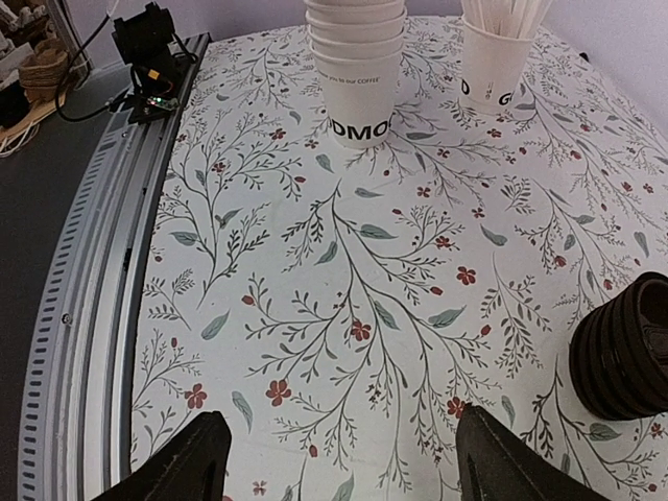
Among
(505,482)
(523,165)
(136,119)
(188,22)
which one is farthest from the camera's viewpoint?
(188,22)

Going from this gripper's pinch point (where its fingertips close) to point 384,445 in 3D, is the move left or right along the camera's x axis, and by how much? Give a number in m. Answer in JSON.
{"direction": "right", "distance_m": 0.031}

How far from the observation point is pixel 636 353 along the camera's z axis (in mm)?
143

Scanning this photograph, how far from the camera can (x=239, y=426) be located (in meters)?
0.219

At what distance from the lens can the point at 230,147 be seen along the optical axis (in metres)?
0.382

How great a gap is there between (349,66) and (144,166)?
0.271m

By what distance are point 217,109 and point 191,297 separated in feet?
0.910

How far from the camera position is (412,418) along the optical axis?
0.707 ft

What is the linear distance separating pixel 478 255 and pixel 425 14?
2.069ft

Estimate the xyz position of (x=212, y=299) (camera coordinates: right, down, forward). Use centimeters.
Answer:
(-10.0, 4.1, 27.6)

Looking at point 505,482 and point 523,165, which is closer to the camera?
point 505,482

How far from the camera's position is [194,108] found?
0.443m

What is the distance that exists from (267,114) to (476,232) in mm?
282

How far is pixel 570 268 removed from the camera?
26.5 cm

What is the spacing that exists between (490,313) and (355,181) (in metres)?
0.173

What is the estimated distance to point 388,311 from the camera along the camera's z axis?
261mm

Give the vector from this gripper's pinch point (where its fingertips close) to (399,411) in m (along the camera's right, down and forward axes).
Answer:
(0.041, 0.057, 0.125)

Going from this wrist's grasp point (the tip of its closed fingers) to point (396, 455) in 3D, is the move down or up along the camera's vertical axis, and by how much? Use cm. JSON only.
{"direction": "down", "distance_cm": 8.2}

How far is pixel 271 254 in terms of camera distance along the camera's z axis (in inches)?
11.70

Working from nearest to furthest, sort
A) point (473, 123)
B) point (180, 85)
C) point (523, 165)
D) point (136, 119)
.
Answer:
point (523, 165) → point (473, 123) → point (136, 119) → point (180, 85)

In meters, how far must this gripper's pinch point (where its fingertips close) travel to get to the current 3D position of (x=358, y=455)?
0.139

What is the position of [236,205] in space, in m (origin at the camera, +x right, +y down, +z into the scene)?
(-0.095, -0.041, 0.332)

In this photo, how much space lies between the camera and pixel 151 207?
13.46 inches

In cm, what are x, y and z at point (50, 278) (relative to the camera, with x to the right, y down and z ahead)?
(-30.9, 3.3, 29.9)

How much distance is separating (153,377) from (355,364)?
157mm

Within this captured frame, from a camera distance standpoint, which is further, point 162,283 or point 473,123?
point 473,123

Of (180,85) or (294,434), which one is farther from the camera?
(180,85)
